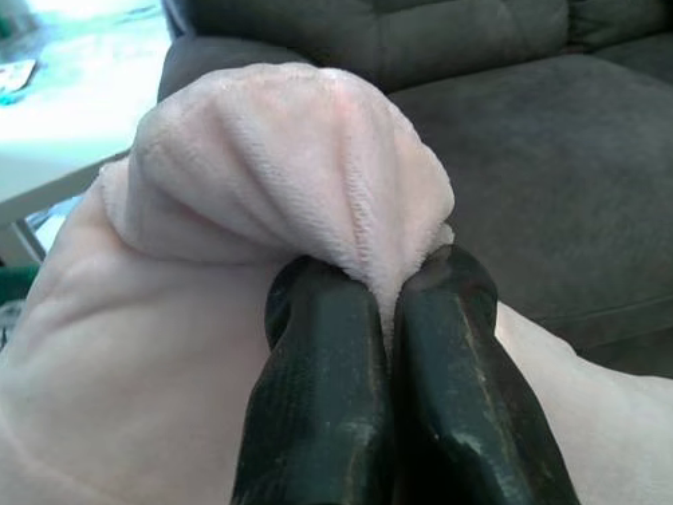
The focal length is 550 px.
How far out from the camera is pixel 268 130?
0.279ft

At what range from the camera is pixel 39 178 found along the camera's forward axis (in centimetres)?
97.0

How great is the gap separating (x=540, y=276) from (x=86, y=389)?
0.516 meters

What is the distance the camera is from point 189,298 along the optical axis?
117mm

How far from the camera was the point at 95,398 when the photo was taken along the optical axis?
0.120 m

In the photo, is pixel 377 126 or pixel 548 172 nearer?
pixel 377 126

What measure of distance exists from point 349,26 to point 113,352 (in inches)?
32.18

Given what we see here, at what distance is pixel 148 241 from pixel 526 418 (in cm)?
8.3

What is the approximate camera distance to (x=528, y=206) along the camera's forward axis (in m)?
0.609

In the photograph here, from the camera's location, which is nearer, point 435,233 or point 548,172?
point 435,233

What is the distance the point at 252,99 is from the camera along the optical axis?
0.087 m

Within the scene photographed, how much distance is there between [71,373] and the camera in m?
0.121

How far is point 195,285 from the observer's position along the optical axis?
4.58 inches

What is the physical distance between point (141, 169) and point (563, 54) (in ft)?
3.382

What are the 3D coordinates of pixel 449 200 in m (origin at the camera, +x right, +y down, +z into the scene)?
(0.021, -0.010, 0.101)

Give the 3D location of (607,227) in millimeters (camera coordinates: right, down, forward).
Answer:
(294, -28, 587)

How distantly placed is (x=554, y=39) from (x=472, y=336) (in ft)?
3.334

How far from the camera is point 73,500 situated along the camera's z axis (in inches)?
4.62

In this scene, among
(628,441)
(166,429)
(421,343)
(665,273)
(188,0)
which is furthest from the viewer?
(188,0)

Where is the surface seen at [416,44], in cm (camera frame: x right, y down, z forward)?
(12.9, -33.7, 86.9)

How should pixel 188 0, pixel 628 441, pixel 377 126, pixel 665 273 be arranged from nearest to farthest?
pixel 377 126, pixel 628 441, pixel 665 273, pixel 188 0

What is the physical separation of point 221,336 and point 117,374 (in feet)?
0.085

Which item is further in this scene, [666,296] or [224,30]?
[224,30]
